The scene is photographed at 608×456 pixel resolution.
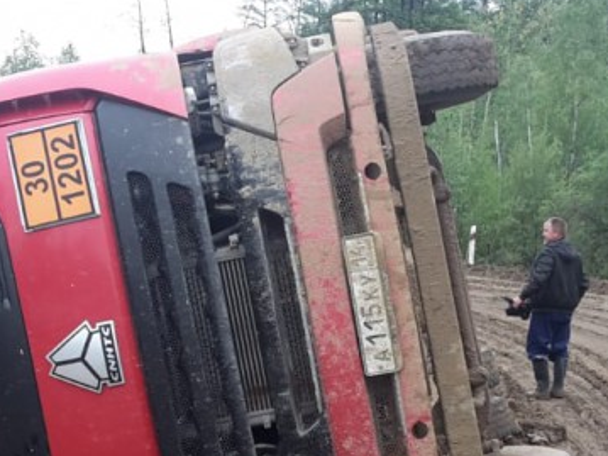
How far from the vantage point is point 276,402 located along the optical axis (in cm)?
345

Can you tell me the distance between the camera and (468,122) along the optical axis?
31.2m

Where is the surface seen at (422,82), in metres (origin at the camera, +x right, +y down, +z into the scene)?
(0.41, -0.50, 3.94)

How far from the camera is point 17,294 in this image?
11.4 feet

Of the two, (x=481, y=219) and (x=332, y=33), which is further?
(x=481, y=219)

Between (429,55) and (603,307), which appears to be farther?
(603,307)

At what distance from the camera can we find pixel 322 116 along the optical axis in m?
3.49

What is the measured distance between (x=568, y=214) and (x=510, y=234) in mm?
1501

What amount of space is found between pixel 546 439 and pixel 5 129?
3.78 metres

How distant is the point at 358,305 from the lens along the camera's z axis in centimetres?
341

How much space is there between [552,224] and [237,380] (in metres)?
6.08

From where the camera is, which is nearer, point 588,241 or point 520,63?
point 588,241

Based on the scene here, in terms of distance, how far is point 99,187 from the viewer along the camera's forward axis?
3.47 meters

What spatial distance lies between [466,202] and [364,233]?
72.2 feet

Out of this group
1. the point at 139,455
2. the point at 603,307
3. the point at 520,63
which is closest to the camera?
the point at 139,455

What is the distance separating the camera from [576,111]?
1123 inches

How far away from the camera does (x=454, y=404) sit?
3493 mm

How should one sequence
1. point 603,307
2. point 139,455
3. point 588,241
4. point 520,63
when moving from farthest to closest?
point 520,63 → point 588,241 → point 603,307 → point 139,455

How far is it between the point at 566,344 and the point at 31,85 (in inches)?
238

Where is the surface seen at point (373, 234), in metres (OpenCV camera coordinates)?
(0.21, 0.02, 3.44)

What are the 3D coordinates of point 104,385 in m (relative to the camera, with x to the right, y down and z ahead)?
(-0.62, 0.49, 3.41)

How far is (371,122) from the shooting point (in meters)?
3.50

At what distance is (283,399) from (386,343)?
1.20 ft
